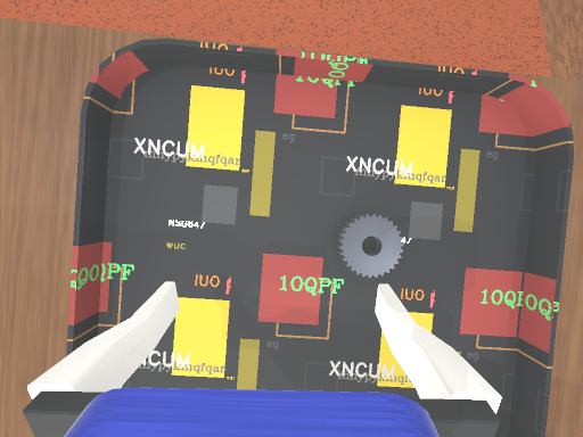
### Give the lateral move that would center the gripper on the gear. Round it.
Right: 6 centimeters

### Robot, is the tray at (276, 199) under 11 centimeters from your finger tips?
Yes

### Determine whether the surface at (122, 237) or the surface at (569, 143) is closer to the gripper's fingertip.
The surface at (122, 237)

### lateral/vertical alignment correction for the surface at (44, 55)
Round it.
Left: 14 centimeters, up: 12 centimeters

